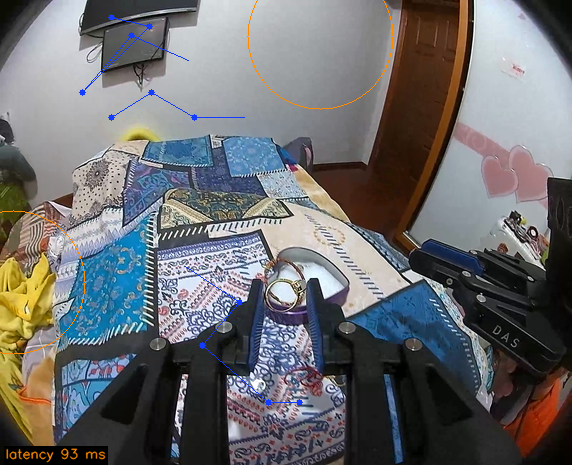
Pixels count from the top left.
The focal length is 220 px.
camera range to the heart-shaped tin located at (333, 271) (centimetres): 27
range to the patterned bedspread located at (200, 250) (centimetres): 31
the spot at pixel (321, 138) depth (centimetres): 178
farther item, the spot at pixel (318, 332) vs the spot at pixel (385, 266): spot at pixel (385, 266)
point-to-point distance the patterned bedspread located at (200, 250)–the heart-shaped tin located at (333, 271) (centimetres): 19
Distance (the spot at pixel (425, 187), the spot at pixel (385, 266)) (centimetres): 100
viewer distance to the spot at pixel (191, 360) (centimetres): 6
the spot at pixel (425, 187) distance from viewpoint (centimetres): 103
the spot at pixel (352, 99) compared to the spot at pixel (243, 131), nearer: spot at pixel (243, 131)
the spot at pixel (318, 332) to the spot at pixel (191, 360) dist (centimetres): 5
